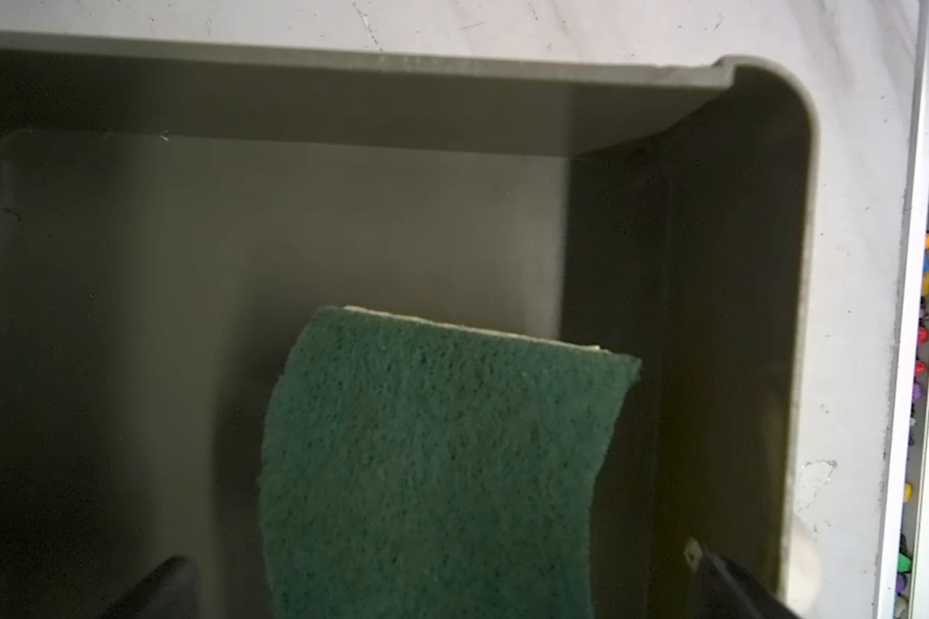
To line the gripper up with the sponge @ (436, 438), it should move 3 millimetres to the left and 20 millimetres up.
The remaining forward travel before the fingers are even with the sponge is 15 millimetres.
